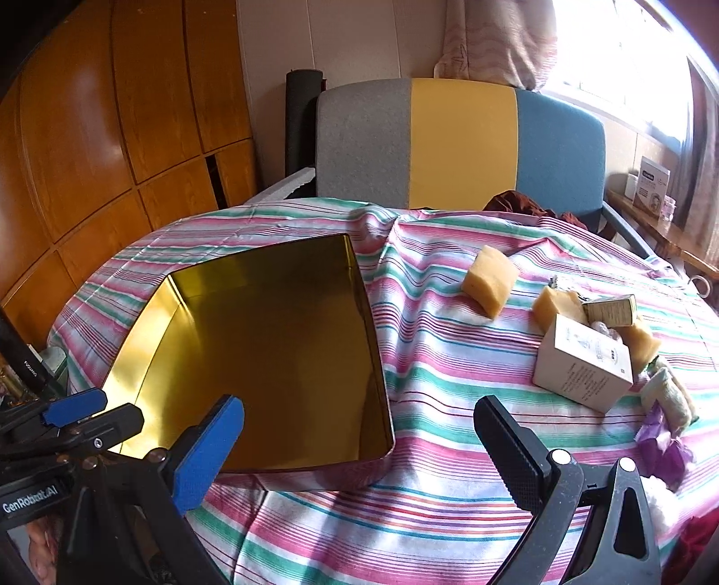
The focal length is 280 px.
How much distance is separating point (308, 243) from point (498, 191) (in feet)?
2.558

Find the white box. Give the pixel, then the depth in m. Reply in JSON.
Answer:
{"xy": [584, 362], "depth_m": 0.172}

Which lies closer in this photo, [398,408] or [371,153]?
[398,408]

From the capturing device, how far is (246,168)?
3.953 feet

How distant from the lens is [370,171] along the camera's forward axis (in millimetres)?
919

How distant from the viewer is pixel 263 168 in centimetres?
130.2

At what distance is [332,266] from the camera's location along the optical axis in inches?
14.29

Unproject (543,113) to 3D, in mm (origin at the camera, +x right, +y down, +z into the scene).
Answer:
(637, -689, 590)

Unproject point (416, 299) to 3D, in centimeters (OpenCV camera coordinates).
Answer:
(6.8, -1.7, 31.7)

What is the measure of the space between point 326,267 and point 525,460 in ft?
1.083

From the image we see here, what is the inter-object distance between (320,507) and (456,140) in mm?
1004

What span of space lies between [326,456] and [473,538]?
0.413 feet

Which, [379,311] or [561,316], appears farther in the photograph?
[379,311]

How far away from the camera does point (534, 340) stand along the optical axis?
0.256 m

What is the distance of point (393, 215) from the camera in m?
0.491

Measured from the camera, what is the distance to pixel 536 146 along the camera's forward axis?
2.160 feet

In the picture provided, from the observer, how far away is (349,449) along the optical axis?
0.635 ft

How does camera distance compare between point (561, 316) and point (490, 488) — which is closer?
point (490, 488)
